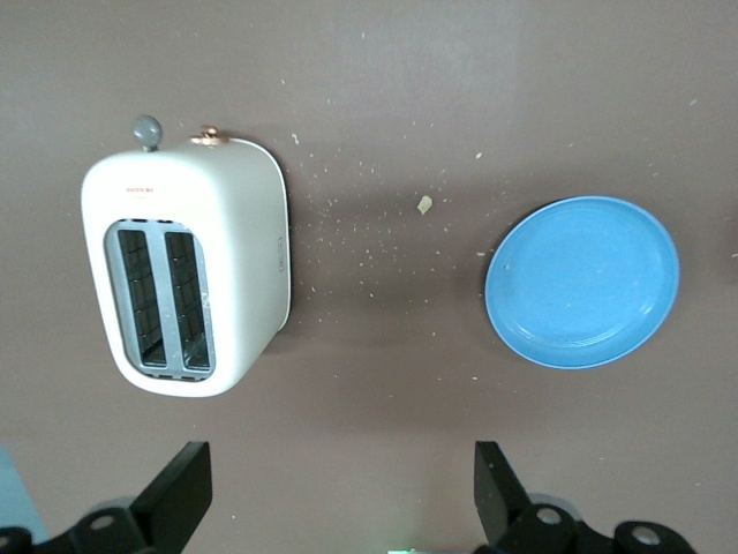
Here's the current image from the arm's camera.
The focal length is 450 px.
<question>Grasp planning: width of the plate? Tell me briefly.</question>
<answer>The width across the plate works out to 19.8 cm.</answer>
<question>From this vantage point, how far off is the plate? Tell me briefly.</question>
<answer>The camera sees the plate at a depth of 49.6 cm.</answer>
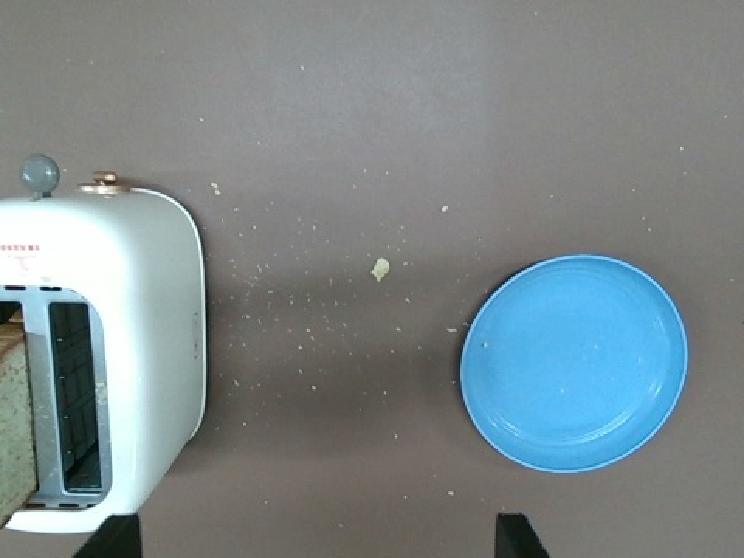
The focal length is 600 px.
<question>Grasp planning: width of the blue plate? Tell me briefly.</question>
<answer>The width across the blue plate works out to 19.5 cm.</answer>
<question>From this vantage point, how far off is the toaster? Tell me briefly.</question>
<answer>The camera sees the toaster at a depth of 36.2 cm.</answer>
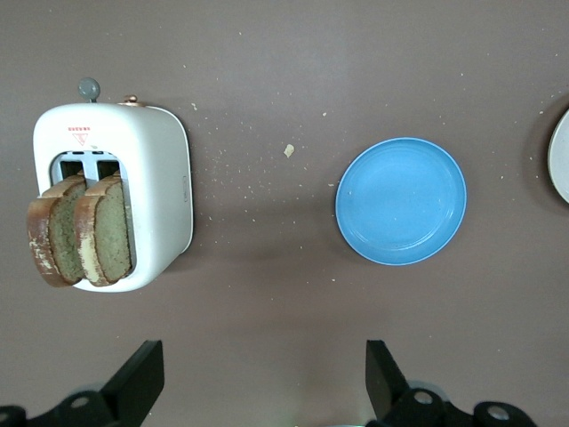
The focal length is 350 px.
<question>From this vantage point, how far off is the blue plate? Tell me briefly.</question>
<answer>The camera sees the blue plate at a depth of 53.7 cm.</answer>
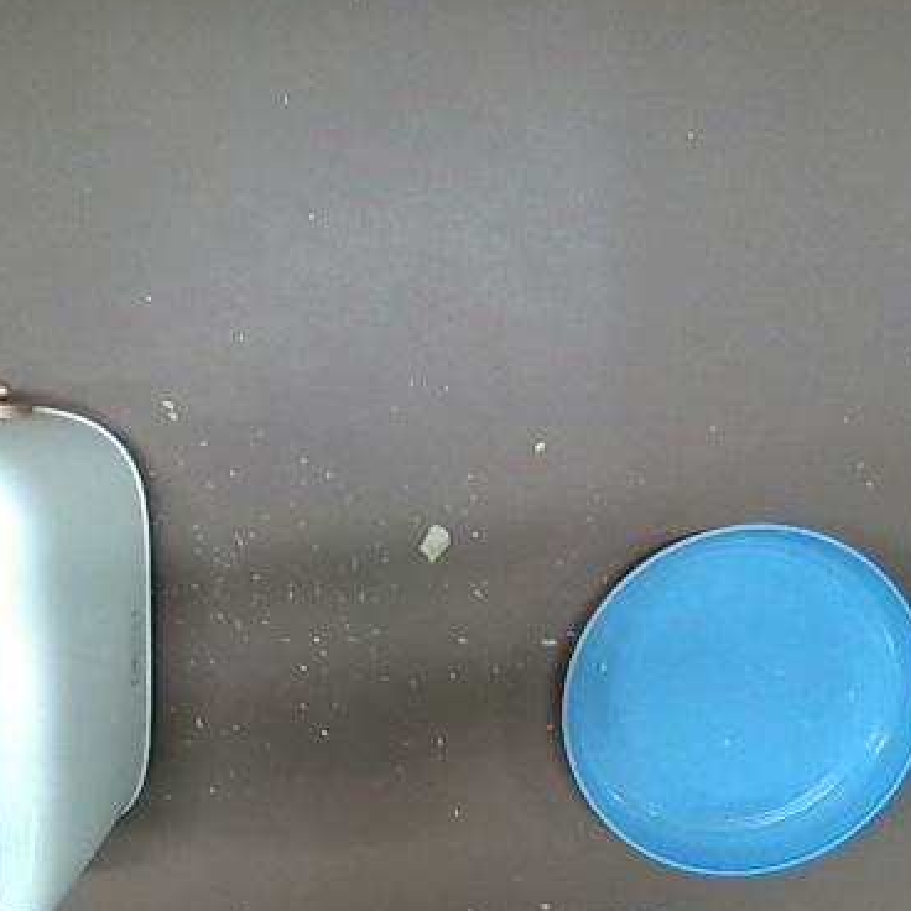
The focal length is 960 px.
<question>From this vantage point, how far off is the blue plate? Tell me briefly.</question>
<answer>The camera sees the blue plate at a depth of 53.0 cm.</answer>
